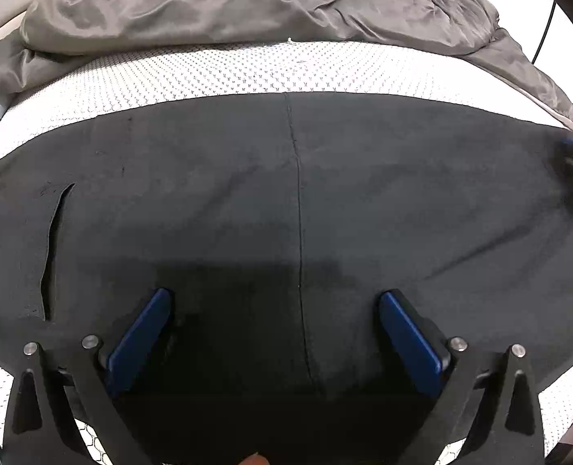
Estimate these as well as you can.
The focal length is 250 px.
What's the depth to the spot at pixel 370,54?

26.1 centimeters

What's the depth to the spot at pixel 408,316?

9.7 centimeters

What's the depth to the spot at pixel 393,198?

15.4 centimeters

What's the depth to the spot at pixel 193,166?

15.7 centimeters

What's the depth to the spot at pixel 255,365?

11.1 centimeters

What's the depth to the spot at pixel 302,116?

18.3 centimeters

